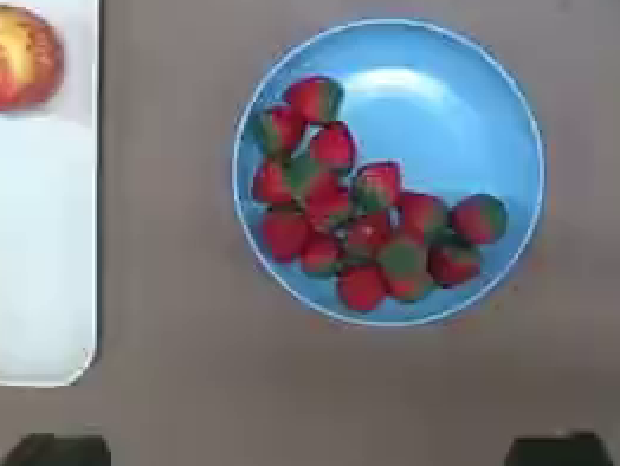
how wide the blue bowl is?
Roughly 199 millimetres.

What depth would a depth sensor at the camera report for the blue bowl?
It's roughly 598 millimetres from the lens.

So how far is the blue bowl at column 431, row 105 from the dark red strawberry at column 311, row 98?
Approximately 81 millimetres.

